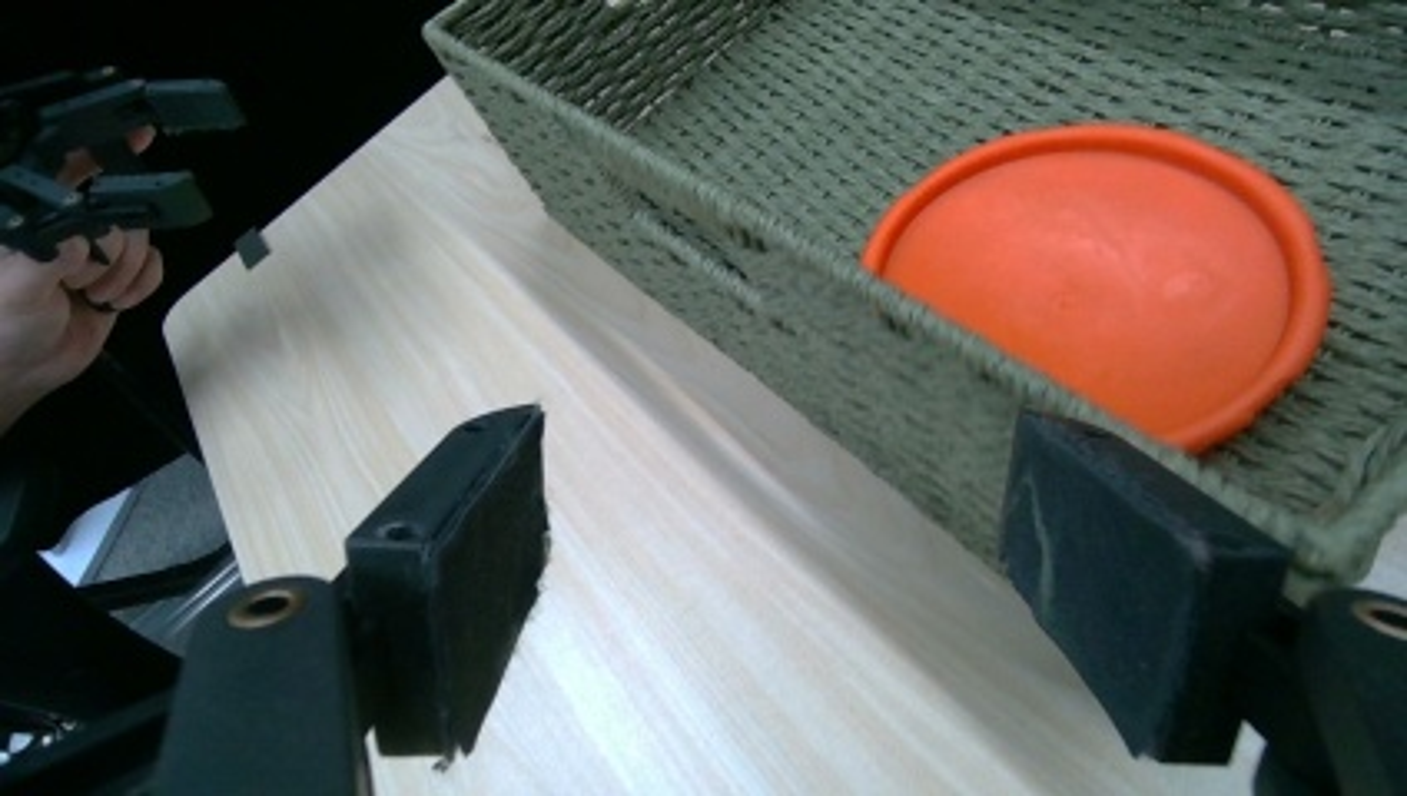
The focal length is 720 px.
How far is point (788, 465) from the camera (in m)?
0.287
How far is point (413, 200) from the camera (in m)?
0.498
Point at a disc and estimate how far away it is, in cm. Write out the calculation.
Location: (1096, 276)
Endpoints: (957, 160), (1310, 364)
Apparent size = sqrt((1310 - 957)**2 + (364 - 160)**2) = 408 px
Actual size ~ 14.2 cm
Distance = focal length * actual size / apparent size = 720 * 14.2 / 408 = 25.1 cm
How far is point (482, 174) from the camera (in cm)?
48.2
